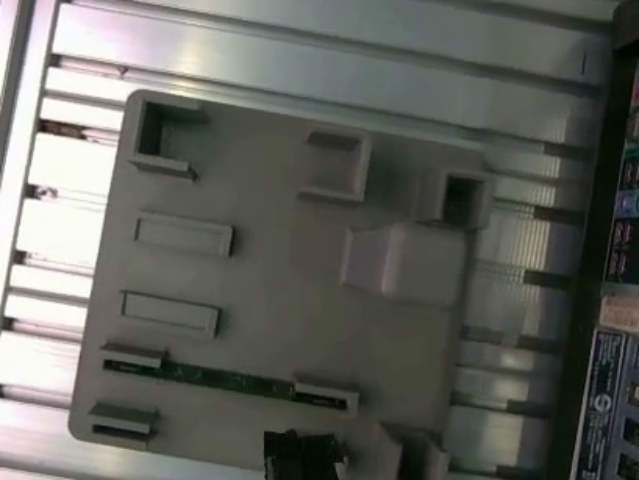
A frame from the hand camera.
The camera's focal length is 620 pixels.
So how far away from us is the point at (x=213, y=294) in this picture?
35.5 cm
Checking: how far is the point at (x=433, y=410) from my camera right now?
37.3 cm
distance from camera to the point at (x=414, y=113)?
37.6 cm
Which is farther from the spot the photo was taken from, the point at (x=533, y=130) or the point at (x=141, y=164)?
the point at (x=533, y=130)
